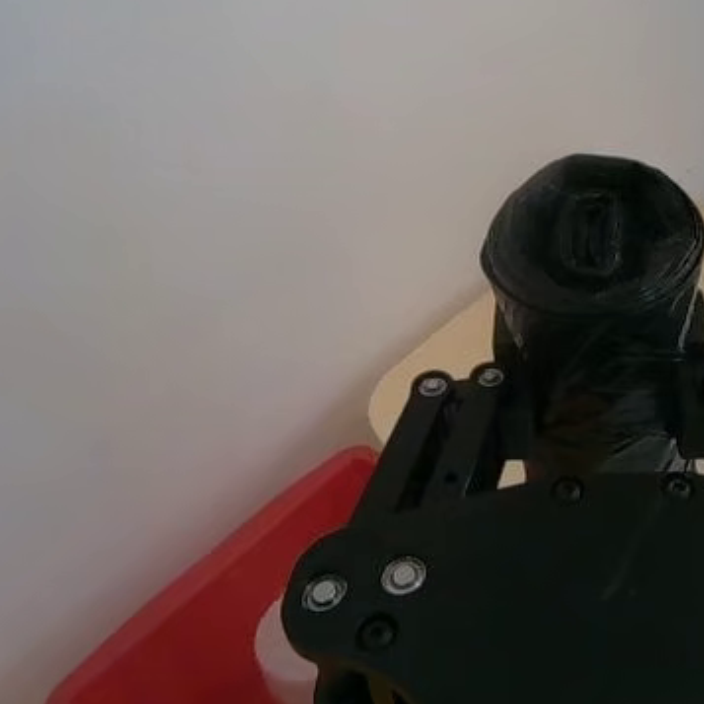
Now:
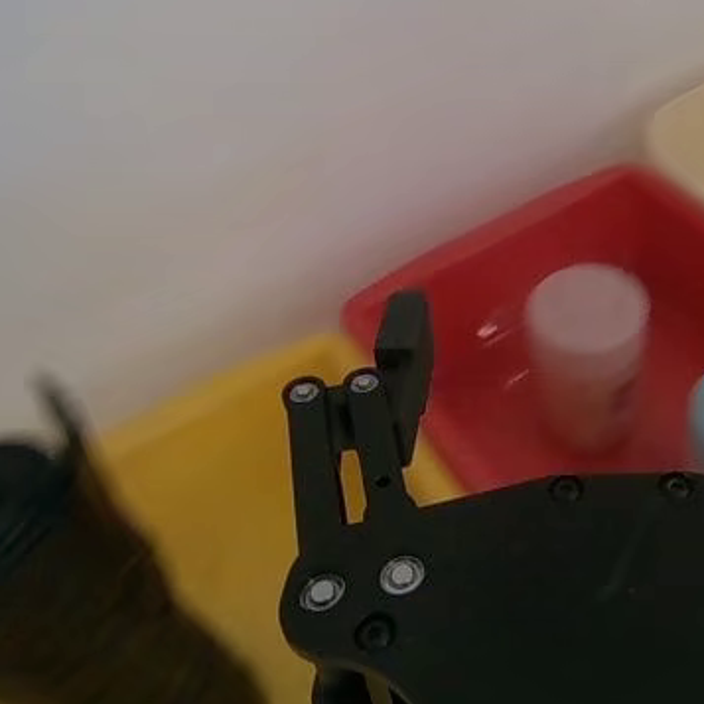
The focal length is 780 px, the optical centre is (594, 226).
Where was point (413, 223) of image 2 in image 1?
[178, 510]
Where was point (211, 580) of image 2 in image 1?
out of view
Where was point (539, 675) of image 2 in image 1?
on the gripper
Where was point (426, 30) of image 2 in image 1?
[173, 316]
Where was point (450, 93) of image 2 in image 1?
[207, 371]
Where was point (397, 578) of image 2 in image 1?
on the gripper
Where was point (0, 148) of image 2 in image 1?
out of view
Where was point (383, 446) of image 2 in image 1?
on the gripper
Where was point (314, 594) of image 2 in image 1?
on the gripper
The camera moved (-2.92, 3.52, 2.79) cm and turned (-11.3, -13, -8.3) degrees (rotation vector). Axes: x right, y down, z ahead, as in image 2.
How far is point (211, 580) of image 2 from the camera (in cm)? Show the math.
Match in image 1: out of view, so can't triangulate
Depth by eye ≈ 31.6 cm
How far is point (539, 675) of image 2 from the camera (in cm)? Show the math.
Match in image 1: it moves with the camera, so can't triangulate
Depth by eye ≈ 9.5 cm
